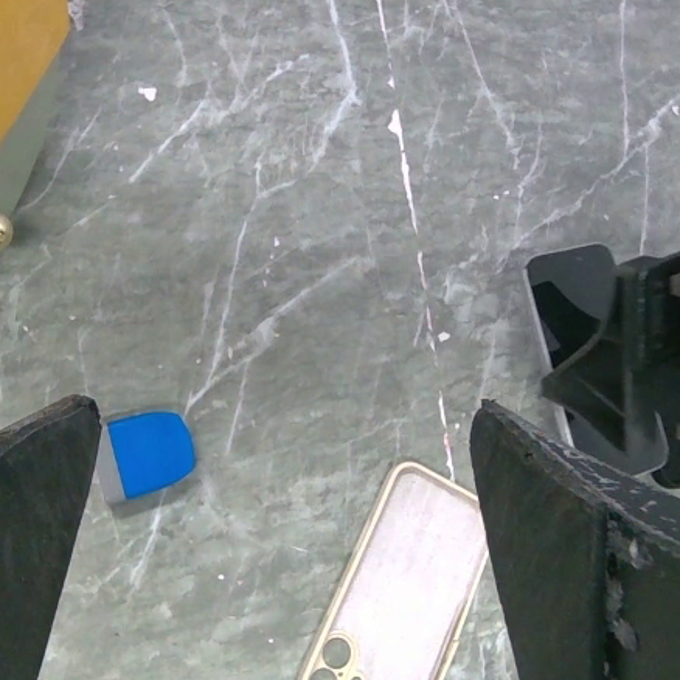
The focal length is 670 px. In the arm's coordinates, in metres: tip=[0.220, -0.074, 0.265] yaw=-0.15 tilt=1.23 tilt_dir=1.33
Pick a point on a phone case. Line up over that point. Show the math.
Phone case: at (395, 620)
Going straight down, the gripper lands at: (186, 502)
Error right in the image ≈ 0.125 m
Error up in the image ≈ -0.063 m
Image right, in the arm's axes = (cos(yaw), sin(yaw)) = (cos(-0.15), sin(-0.15)) = (0.989, -0.149)
Image up, in the arm's axes = (-sin(yaw), cos(yaw)) = (0.149, 0.989)
Move = error right × image right + error up × image up = 0.125 × (0.989, -0.149) + (-0.063) × (0.149, 0.989) = (0.114, -0.081) m
Target = tip + move = (0.220, -0.074) + (0.114, -0.081) = (0.334, -0.155) m
Length of the move = √(0.114² + (-0.081)²) = 0.140 m
Lined up before the move (within 0.02 m)? 0.140 ≥ 0.02, so no
